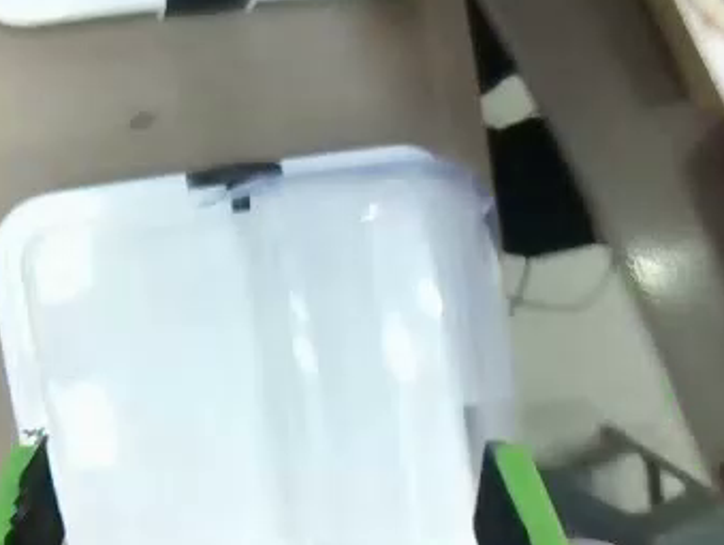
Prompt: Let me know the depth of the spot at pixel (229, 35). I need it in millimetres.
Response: ~482 mm

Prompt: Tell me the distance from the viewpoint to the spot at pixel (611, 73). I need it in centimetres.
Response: ~36.0 cm

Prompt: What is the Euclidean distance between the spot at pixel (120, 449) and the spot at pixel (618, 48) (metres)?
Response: ~0.373 m

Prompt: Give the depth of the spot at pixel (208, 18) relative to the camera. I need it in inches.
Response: ~18.8 in

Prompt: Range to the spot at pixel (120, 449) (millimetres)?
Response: ~464 mm

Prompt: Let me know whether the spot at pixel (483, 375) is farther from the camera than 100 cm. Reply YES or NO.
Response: NO

